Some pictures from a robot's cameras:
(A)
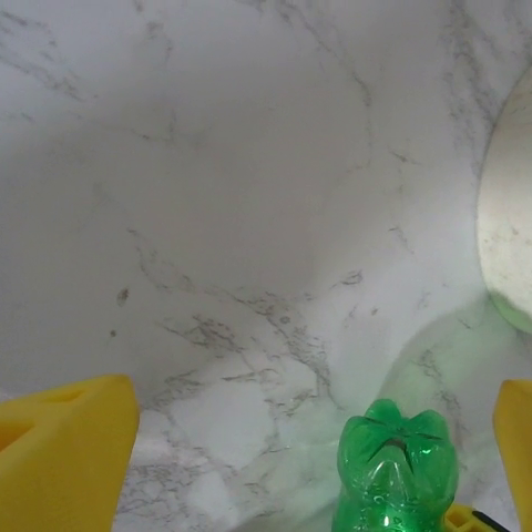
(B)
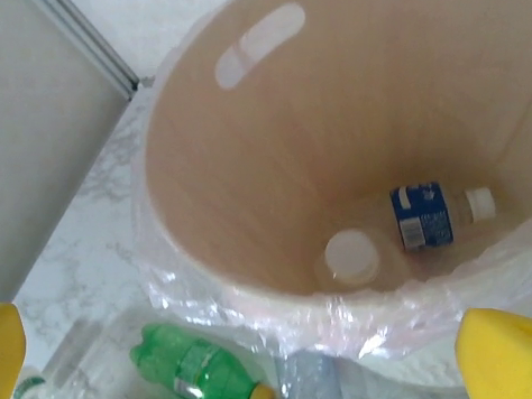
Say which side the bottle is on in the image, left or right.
left
